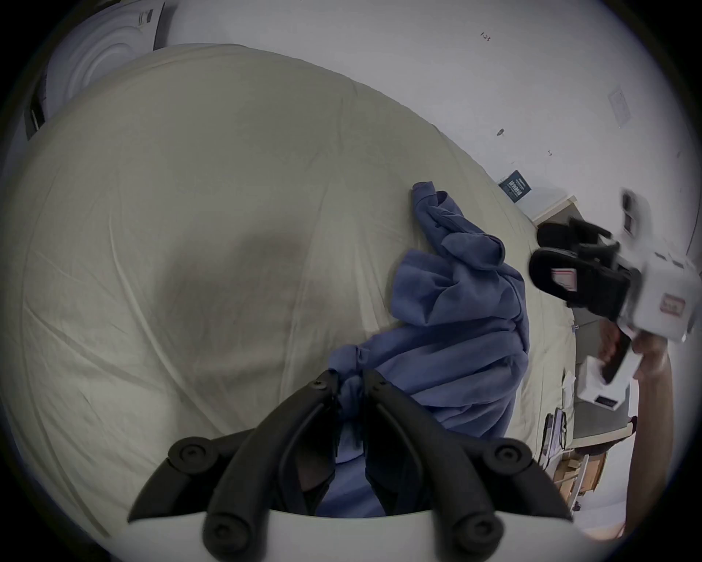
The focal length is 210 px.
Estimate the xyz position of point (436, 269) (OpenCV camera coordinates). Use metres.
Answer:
(0.081, -0.012, 0.186)

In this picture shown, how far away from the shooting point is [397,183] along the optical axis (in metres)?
0.253

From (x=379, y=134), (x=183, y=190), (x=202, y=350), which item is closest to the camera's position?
(x=202, y=350)

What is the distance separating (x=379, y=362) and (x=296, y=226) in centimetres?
12.0

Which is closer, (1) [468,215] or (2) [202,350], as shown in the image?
(2) [202,350]

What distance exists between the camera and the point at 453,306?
0.154m

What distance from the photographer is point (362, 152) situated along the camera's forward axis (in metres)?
0.245

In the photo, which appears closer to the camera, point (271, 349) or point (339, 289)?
point (271, 349)

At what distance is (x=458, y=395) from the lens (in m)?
0.121

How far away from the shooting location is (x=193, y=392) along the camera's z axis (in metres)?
0.086

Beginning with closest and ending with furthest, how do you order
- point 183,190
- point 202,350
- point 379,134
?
point 202,350, point 183,190, point 379,134

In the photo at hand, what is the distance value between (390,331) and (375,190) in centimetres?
15.7

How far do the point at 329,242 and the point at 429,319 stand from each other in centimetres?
10.1

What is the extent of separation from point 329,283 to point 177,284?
0.107 meters

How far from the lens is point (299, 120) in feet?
0.718

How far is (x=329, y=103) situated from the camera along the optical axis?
11.13 inches

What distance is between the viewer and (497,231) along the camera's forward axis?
0.390m

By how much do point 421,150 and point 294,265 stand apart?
0.384 m

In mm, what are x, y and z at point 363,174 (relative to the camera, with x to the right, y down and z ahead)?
(14, -126, 224)

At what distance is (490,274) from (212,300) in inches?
9.28

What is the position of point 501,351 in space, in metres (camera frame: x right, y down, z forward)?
(0.127, 0.059, 0.140)

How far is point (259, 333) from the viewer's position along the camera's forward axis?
0.118 m

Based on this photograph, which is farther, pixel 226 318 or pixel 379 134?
pixel 379 134
